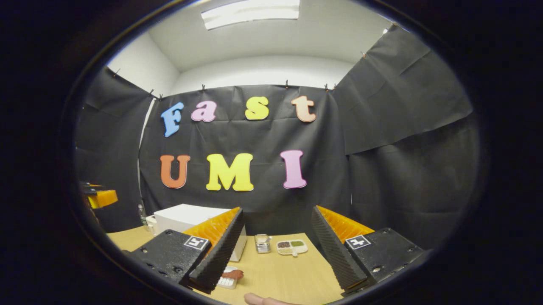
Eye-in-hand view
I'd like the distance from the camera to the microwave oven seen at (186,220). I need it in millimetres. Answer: The camera is 463 millimetres from the microwave oven seen at (186,220).
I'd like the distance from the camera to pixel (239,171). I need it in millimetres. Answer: The camera is 954 millimetres from pixel (239,171).
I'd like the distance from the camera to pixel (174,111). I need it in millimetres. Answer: The camera is 924 millimetres from pixel (174,111).
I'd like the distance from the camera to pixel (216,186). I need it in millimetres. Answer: The camera is 920 millimetres from pixel (216,186).
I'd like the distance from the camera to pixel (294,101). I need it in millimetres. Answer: The camera is 1052 millimetres from pixel (294,101).
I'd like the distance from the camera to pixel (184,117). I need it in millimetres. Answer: The camera is 951 millimetres from pixel (184,117).
